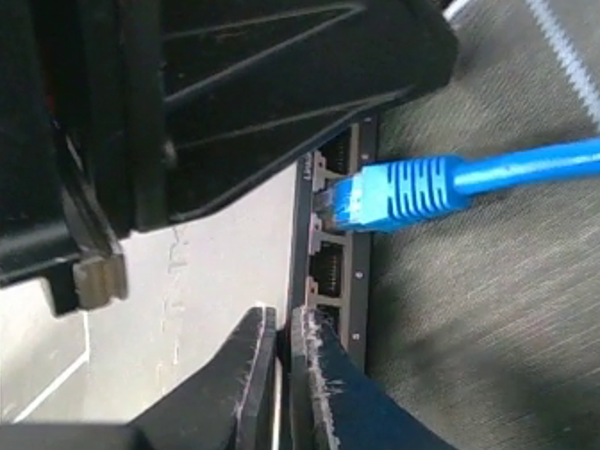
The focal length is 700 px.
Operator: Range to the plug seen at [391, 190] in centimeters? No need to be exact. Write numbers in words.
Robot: fourteen centimetres
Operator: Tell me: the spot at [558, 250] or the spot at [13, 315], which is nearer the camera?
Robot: the spot at [558, 250]
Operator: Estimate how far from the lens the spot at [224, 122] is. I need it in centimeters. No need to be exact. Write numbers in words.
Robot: twelve centimetres
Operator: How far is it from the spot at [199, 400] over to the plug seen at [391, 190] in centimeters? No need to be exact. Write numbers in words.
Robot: seven centimetres
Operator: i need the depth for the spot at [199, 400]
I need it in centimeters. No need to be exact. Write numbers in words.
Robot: ten centimetres
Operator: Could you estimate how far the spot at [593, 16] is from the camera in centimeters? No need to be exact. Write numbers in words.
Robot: thirteen centimetres
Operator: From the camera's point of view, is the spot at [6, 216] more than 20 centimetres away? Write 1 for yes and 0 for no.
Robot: 0
